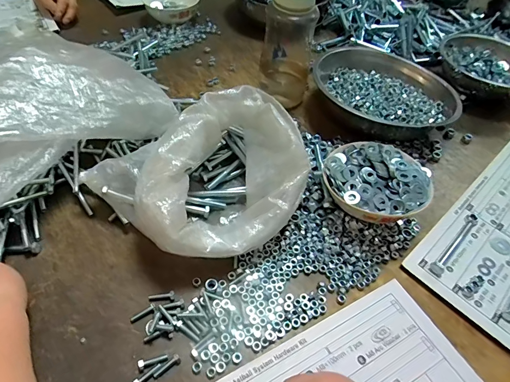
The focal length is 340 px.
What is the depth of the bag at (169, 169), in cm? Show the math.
Opposite edges: (131, 224), (293, 121)
True size ≈ 24.5 cm
Size in the image = √((293 − 131)² + (224 − 121)²) = 192 px
Distance from the camera = focal length × true size ÷ size in the image = 340 × 24.5 ÷ 192 = 43.4 cm
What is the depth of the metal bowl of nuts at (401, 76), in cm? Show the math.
Opposite edges: (314, 63), (459, 118)
True size ≈ 28.4 cm
Size in the image = √((459 − 314)² + (118 − 63)²) = 155 px
Distance from the camera = focal length × true size ÷ size in the image = 340 × 28.4 ÷ 155 = 62.3 cm
